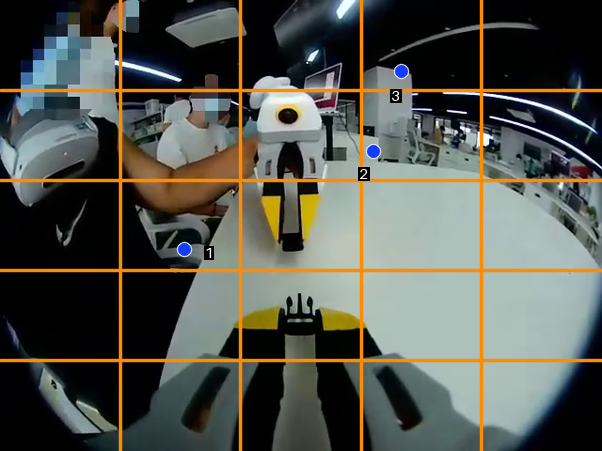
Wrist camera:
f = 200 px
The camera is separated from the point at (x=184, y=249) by five hundred seven millimetres.
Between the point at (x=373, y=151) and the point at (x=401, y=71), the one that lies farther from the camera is the point at (x=401, y=71).
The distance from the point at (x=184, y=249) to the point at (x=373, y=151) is two thousand fifty-four millimetres.
